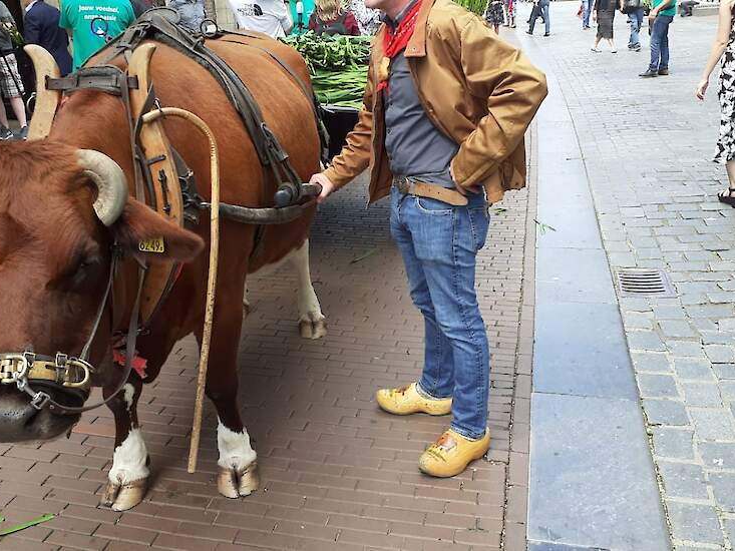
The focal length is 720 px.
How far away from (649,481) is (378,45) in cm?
226

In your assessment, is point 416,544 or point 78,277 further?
point 416,544

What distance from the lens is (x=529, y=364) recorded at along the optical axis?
4.31 m

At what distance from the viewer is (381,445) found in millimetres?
3612

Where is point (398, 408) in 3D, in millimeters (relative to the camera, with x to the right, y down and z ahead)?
(164, 706, 3847)

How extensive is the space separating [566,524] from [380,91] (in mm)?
1983

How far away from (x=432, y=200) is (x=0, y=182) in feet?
5.63

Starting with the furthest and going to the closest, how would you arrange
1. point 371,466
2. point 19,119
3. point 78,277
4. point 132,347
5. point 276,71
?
point 19,119 → point 276,71 → point 371,466 → point 132,347 → point 78,277

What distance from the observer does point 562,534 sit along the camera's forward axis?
297 centimetres

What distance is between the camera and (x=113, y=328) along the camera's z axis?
2335mm

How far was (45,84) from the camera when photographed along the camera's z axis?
100 inches

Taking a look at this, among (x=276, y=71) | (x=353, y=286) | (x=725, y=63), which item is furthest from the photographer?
(x=725, y=63)

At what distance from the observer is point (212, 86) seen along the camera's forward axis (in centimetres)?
319

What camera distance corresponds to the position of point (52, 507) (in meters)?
3.19

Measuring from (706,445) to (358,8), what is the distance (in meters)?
6.96

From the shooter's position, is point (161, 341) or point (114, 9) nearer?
point (161, 341)

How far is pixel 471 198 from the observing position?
3067 millimetres

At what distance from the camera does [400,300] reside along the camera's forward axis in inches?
209

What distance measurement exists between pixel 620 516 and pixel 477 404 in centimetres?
74

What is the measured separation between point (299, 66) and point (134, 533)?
9.87 feet

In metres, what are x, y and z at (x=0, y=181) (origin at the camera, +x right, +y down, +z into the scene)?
(-1.00, -0.25, 1.91)

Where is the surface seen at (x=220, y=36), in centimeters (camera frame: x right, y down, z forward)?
(-90, -147, 438)

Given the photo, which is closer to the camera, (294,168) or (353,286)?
(294,168)
